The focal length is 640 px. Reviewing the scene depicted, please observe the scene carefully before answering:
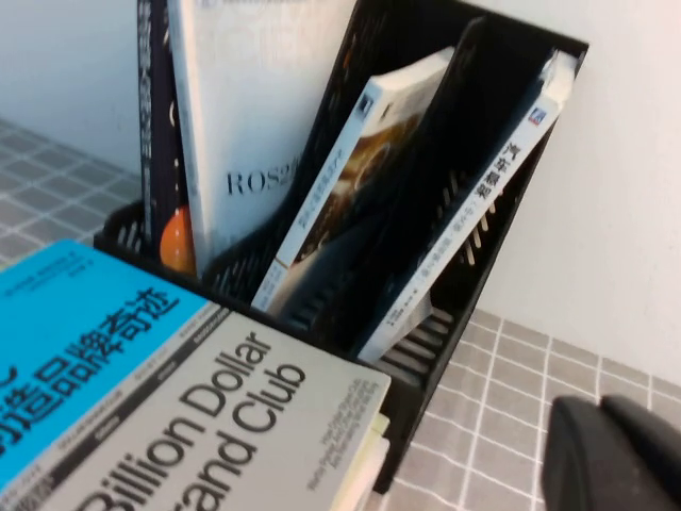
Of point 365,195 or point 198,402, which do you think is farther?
point 365,195

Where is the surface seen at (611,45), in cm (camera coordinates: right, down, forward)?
(21.1, -17.4, 50.4)

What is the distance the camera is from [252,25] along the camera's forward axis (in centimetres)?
43.1

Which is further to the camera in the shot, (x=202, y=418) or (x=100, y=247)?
(x=100, y=247)

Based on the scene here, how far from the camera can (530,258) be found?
1.994 feet

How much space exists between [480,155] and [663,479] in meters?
0.485

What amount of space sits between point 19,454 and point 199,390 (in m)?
0.088

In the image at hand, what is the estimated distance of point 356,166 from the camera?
41.5 centimetres

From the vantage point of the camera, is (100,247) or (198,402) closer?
(198,402)

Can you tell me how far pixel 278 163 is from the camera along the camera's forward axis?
19.34 inches

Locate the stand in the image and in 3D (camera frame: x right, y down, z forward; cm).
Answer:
(468, 86), at (10.5, -14.8, 52.4)

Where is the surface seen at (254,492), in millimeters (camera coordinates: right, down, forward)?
(-38, 101, 295)

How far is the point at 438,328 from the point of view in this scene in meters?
0.603

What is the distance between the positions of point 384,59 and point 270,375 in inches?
12.15

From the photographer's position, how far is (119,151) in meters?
0.739

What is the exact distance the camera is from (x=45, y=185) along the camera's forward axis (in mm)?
634

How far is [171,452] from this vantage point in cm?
30.3

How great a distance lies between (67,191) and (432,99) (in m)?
0.377
